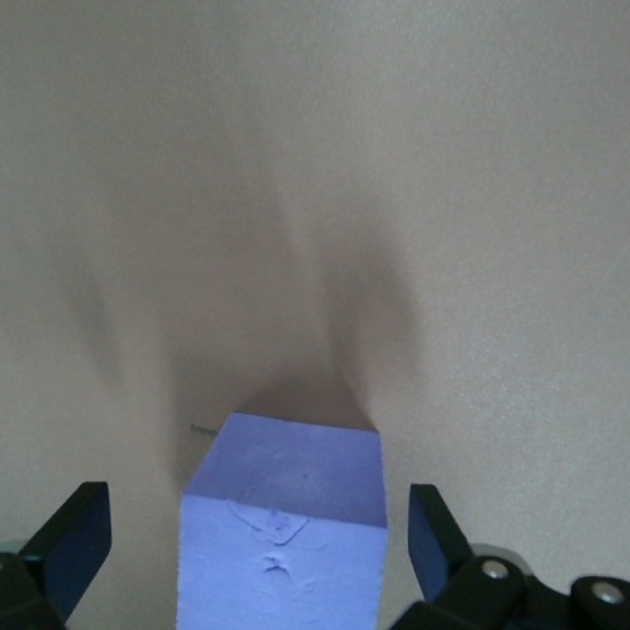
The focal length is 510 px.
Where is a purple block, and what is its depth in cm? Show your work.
Location: (282, 519)
Endpoints: (182, 520), (386, 528)
Apparent size = √((386 - 182)² + (528 - 520)²) = 204 px
Actual size ≈ 5.8 cm
Distance from the camera = focal length · actual size / apparent size = 510 · 5.8 / 204 = 14.5 cm
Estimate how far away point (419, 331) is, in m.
0.18
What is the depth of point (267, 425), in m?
0.19
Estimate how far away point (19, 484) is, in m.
0.22
